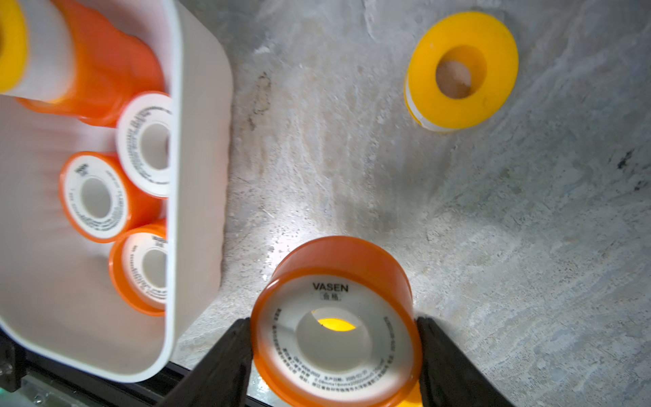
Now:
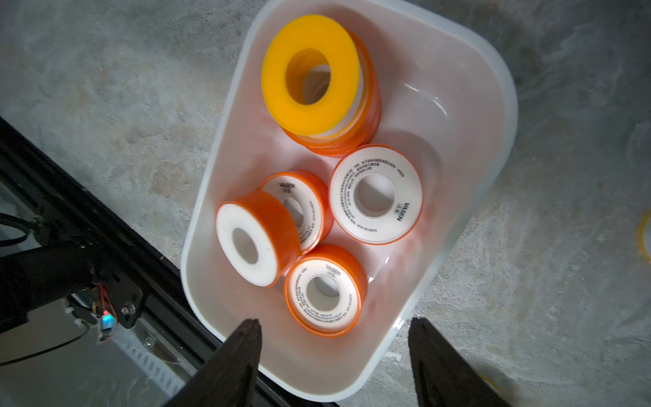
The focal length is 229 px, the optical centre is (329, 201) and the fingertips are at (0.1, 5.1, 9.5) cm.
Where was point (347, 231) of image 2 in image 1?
[148, 193]
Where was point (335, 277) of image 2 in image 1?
[163, 246]
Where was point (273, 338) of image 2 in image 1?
[110, 336]
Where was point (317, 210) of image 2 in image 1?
[119, 183]
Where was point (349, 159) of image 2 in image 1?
[123, 117]
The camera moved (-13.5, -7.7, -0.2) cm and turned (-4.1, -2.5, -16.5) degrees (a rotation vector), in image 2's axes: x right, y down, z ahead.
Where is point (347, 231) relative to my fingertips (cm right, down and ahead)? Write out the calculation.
In image 1: (148, 193)
Lens distortion: small
Corrected for the turn = (148, 193) rotated by (4.1, 2.5, 16.5) degrees = (173, 128)
Disparity in x = 173 - 347 = -174 px
Pixels from centre = 173 - 329 = -156 px
Depth = (focal length · move right - pixels from centre · move ahead) / disparity = (229 · (-13.5) - (-156) · (-0.2)) / (-174) = (-3091.5 - 31.2) / (-174) = -3122.7 / (-174) = 17.9 cm
Right of the camera = (x - centre x) · depth / focal length = (347 - 329) · 17.9 / 229 = 1.4 cm
Down from the camera = (y - centre y) · depth / focal length = (231 - 201) · 17.9 / 229 = 2.3 cm
From the fingertips = (right, down, depth) - fingertips = (1.4, 2.3, 17.9) - (0.1, 5.1, 9.5) = (1.3, -2.8, 8.4) cm
Between the fingers? no
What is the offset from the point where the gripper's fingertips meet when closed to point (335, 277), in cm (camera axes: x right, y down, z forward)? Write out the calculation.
In image 1: (163, 246)
Lens distortion: small
Corrected for the turn = (163, 246) rotated by (4.1, 2.5, 16.5) degrees = (175, 183)
Disparity in x = 175 - 335 = -160 px
Pixels from centre = 175 - 329 = -154 px
Depth = (focal length · move right - pixels from centre · move ahead) / disparity = (229 · (-13.5) - (-154) · (-0.2)) / (-160) = (-3091.5 - 30.8) / (-160) = -3122.3 / (-160) = 19.5 cm
Right of the camera ≈ 0.5 cm
Down from the camera ≈ 6.0 cm
From the fingertips = (right, down, depth) - fingertips = (0.5, 6.0, 19.5) - (0.1, 5.1, 9.5) = (0.4, 0.9, 10.0) cm
Between the fingers? no
